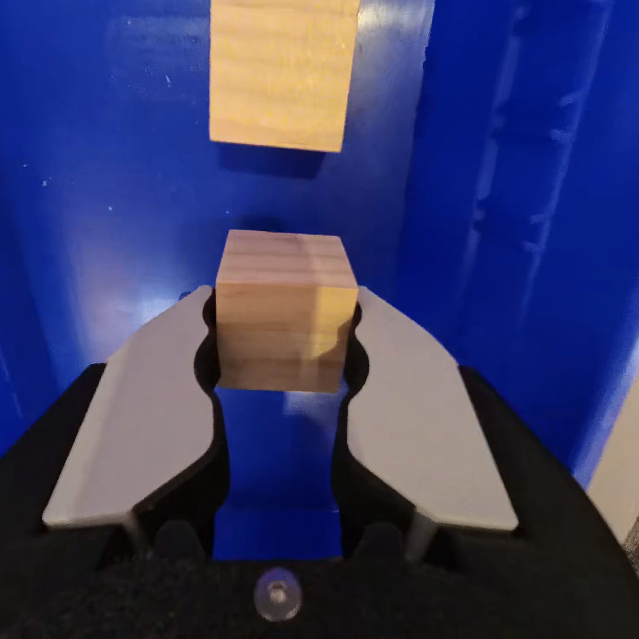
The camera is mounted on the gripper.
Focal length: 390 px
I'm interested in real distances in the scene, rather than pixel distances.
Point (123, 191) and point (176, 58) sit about 5.2 cm from each other.
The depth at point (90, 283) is 16.4 cm.
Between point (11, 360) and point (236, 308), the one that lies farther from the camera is point (11, 360).
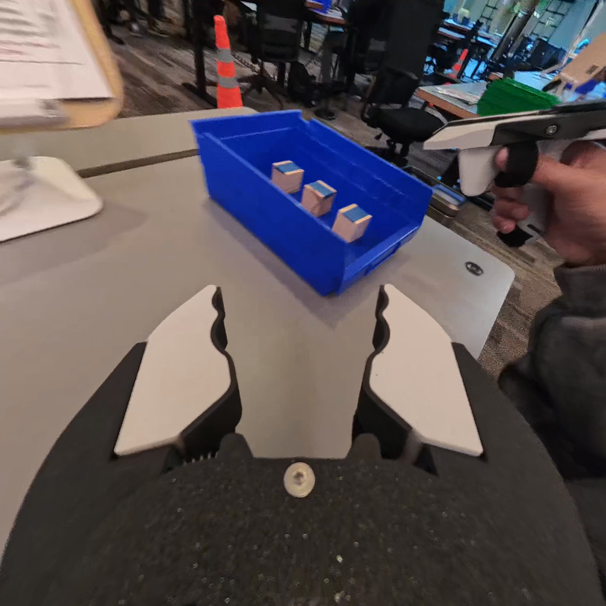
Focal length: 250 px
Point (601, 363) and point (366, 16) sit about 364.2 cm from each other.
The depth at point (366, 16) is 247.6 cm.
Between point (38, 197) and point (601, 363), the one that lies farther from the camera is point (38, 197).
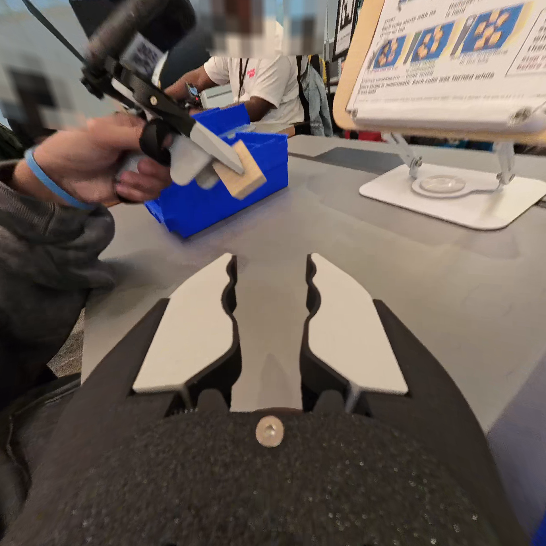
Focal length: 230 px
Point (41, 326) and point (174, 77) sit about 372.4 cm from each other.
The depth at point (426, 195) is 37.0 cm.
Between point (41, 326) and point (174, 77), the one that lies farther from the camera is point (174, 77).
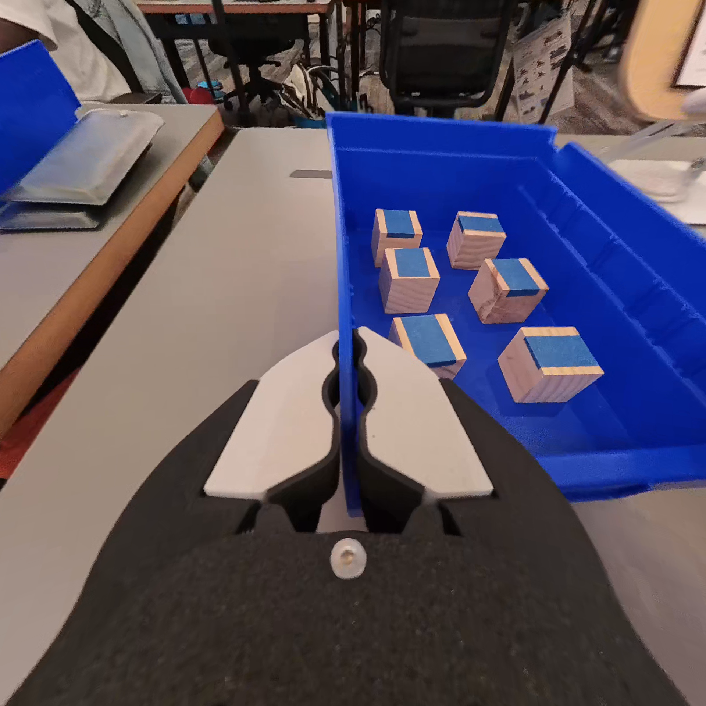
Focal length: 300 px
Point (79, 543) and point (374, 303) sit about 26.0 cm from each other.
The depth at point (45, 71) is 40.0 cm.
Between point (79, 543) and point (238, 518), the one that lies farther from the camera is point (79, 543).
